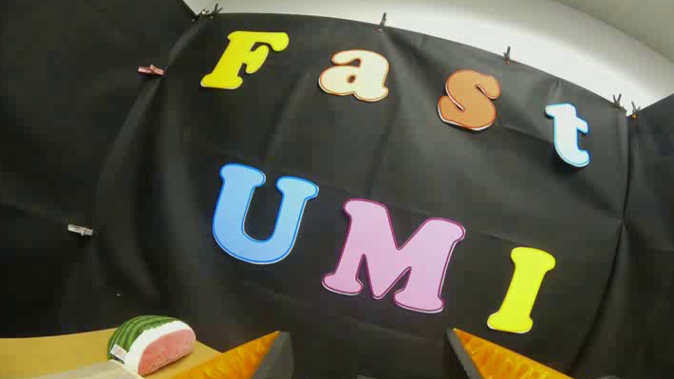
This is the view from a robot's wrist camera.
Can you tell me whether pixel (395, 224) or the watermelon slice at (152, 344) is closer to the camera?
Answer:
watermelon slice at (152, 344)
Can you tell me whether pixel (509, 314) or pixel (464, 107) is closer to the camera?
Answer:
pixel (509, 314)
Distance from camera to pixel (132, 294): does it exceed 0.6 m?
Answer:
Yes.
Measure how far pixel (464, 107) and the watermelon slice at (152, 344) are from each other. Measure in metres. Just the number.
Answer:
1.178
